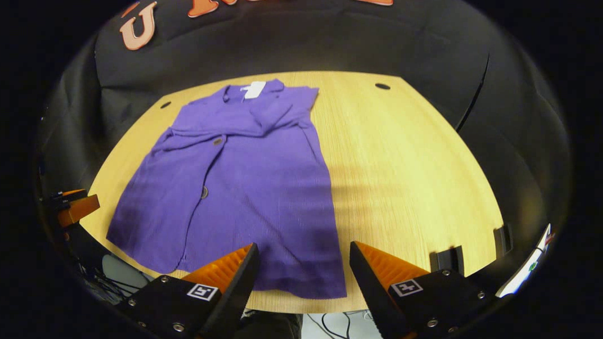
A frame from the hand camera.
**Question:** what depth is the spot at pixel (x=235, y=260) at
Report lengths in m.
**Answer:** It's roughly 0.113m from the lens.

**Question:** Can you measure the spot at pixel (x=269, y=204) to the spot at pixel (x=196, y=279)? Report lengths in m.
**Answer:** That's roughly 0.163m.

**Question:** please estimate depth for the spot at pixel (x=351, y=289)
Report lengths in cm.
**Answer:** Its depth is about 16.0cm.

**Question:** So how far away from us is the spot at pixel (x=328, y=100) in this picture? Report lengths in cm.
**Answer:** Looks like 44.4cm.

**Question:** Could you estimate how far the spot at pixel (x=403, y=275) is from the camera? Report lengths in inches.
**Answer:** Around 3.1in.

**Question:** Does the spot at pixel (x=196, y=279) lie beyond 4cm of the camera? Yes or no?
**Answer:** yes

